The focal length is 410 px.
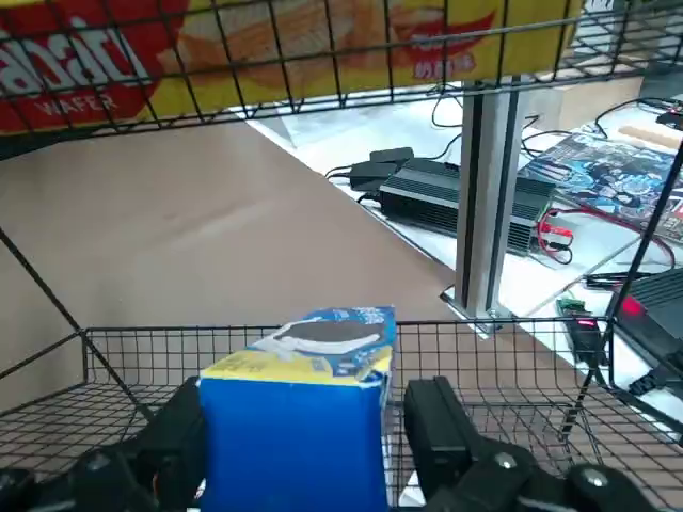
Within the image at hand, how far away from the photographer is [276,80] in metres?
0.108

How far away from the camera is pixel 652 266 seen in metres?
0.539

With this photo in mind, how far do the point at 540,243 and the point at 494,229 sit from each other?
0.622ft

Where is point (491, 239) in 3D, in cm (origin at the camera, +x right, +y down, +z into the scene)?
(15.1, -2.2, 42.5)

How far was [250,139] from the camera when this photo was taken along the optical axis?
1040mm

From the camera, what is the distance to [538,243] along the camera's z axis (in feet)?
1.890

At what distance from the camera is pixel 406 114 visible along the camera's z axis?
1034 mm

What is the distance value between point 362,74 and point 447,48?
22mm

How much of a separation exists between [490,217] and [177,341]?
1.353 feet

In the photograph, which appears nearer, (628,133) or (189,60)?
(189,60)

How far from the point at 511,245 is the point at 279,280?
338 millimetres

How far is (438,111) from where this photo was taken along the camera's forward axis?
3.347 feet

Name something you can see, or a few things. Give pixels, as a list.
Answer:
- blue cookie packet (294, 449)

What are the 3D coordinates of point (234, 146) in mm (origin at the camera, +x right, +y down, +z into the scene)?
(-273, -281, 1017)

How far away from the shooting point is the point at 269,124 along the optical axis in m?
1.117

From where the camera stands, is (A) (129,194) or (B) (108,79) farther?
(A) (129,194)

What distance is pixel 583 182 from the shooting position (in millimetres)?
676

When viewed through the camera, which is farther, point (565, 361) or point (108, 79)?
point (565, 361)
